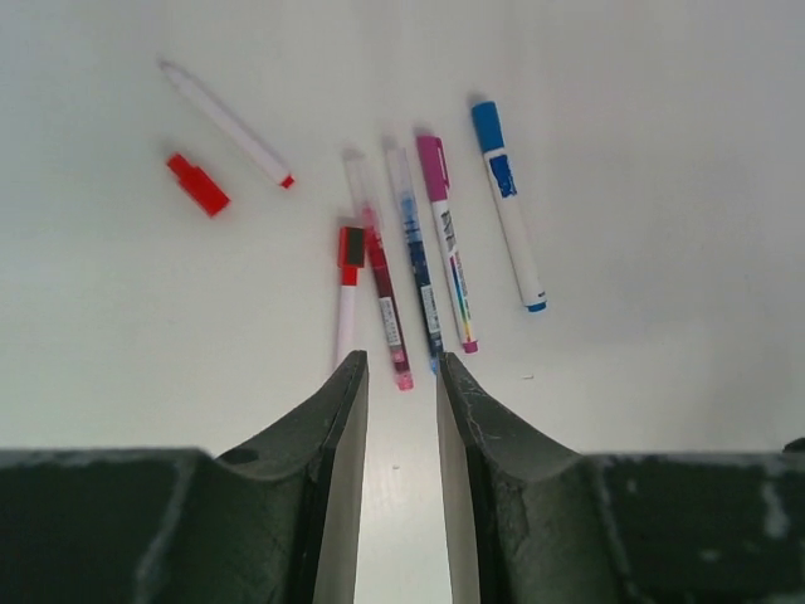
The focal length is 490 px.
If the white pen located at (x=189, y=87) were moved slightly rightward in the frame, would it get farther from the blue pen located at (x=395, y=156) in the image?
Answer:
no
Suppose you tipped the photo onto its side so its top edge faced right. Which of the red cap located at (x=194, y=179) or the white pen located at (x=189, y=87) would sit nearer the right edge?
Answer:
the white pen
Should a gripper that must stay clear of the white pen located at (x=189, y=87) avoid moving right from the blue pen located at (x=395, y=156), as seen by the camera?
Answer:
no
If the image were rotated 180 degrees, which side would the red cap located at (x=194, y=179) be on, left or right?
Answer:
right
